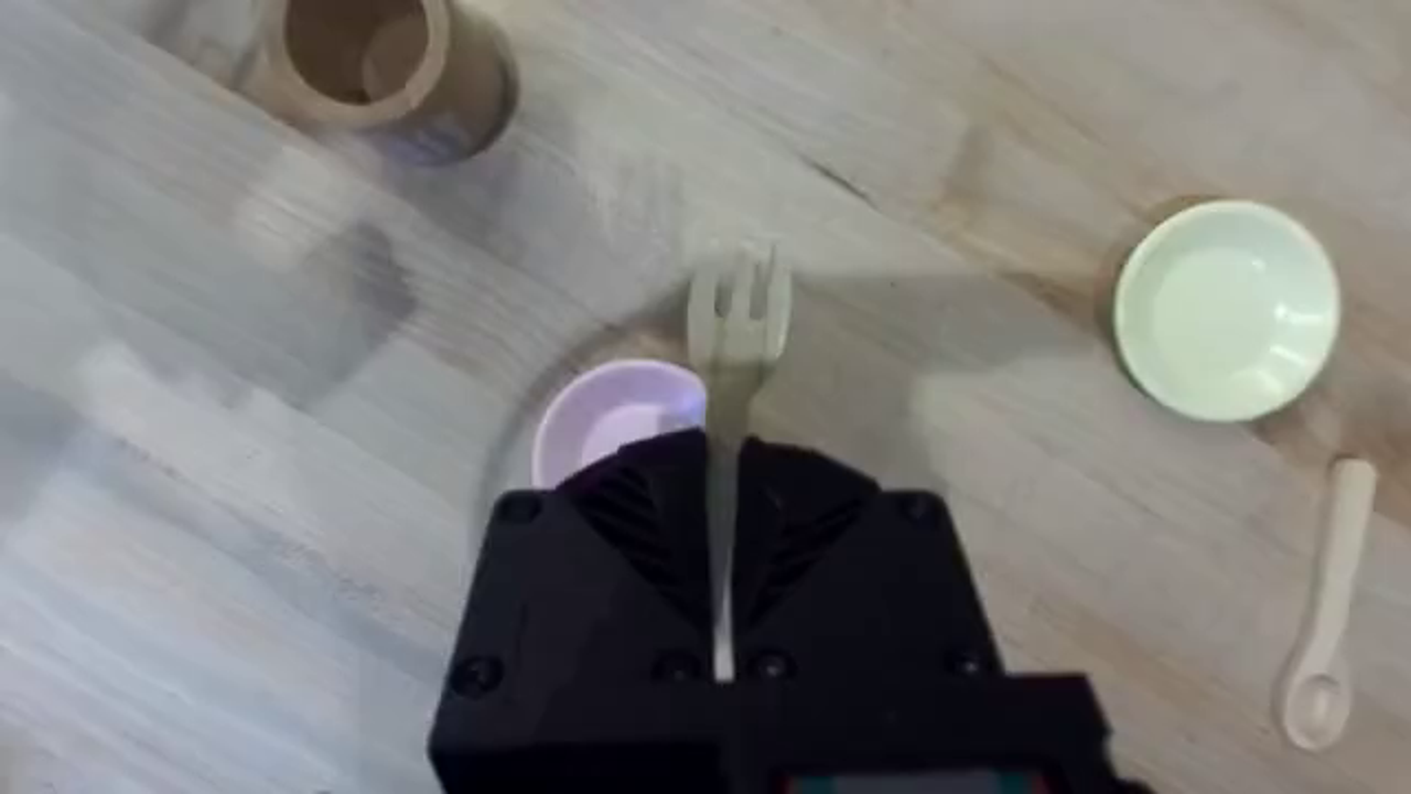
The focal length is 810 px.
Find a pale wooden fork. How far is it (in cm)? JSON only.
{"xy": [739, 331], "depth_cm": 19.7}
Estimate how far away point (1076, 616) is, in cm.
30.9
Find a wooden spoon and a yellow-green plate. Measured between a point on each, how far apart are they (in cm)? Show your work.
Wooden spoon: at (1328, 607), depth ≈ 30.2 cm
Yellow-green plate: at (1229, 312), depth ≈ 29.6 cm
Offset in the image plane ≈ 11.8 cm
Depth offset = 30.2 - 29.6 = 0.6 cm
Distance = √(offset in the image plane² + depth offset²) = √(11.8² + 0.6²) = 11.8 cm
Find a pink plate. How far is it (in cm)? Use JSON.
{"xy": [620, 420], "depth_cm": 30.1}
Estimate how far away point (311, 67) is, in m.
0.254
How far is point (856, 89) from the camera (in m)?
0.298
